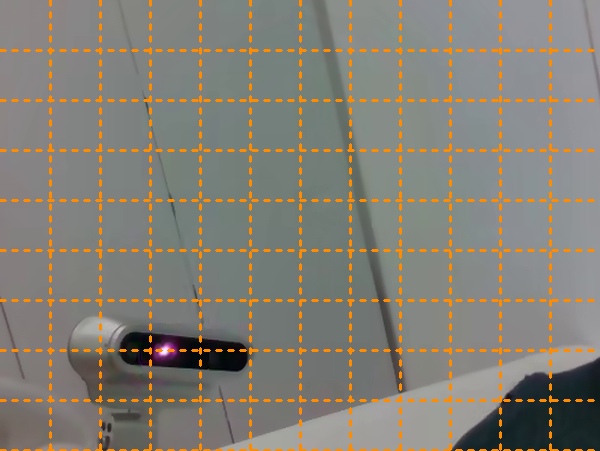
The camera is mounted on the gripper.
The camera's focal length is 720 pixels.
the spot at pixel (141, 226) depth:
130cm
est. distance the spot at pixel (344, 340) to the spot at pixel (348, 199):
26cm
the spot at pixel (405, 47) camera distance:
95cm
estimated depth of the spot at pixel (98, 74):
126cm
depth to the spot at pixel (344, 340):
134cm
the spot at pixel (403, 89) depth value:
100cm
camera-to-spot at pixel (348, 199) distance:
132cm
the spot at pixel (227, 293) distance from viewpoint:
132cm
